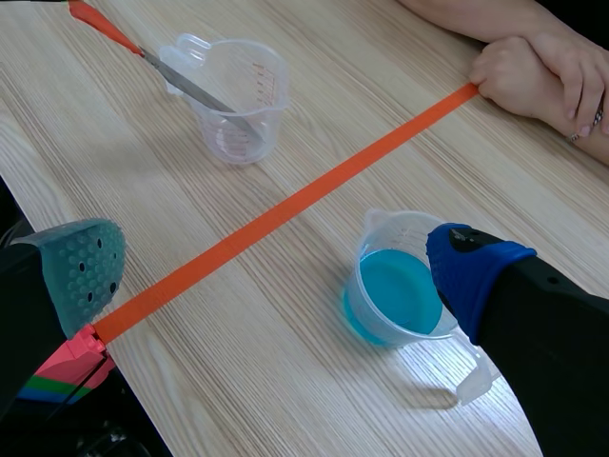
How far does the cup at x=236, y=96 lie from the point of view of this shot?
387 mm
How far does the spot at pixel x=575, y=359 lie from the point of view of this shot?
66 mm
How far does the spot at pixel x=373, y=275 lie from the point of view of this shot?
323 mm
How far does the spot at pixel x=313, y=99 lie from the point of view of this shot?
438 mm
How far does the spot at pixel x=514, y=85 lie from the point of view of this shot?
440 mm
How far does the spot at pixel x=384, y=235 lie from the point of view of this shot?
292 mm
